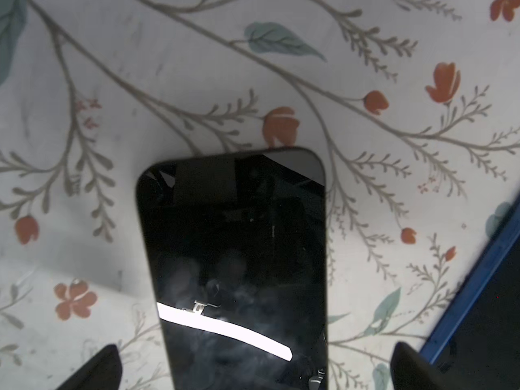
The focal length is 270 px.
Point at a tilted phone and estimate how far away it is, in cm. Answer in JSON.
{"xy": [235, 275], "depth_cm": 11.3}
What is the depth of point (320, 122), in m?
0.111
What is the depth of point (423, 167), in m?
0.123
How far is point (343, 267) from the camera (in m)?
0.127
